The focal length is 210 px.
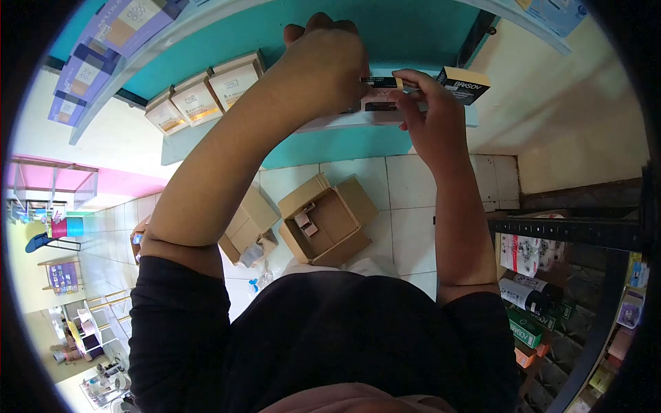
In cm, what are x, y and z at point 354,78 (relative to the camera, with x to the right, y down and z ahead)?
(1.9, -11.6, 15.4)

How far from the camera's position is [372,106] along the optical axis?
27.2cm

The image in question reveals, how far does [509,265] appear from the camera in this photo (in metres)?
0.357

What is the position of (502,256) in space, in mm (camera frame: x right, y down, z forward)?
(414, 104, 382)

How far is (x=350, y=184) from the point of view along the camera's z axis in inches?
34.15

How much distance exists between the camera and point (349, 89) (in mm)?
157

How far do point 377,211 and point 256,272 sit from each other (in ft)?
2.057

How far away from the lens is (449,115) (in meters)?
0.192

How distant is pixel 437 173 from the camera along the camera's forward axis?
0.751 ft

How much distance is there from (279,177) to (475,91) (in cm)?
88.9

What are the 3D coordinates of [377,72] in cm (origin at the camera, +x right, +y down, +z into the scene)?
(7.3, -22.7, 28.0)

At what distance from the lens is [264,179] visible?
99.8 centimetres

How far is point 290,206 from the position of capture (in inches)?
34.89

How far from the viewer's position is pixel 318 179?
0.888m
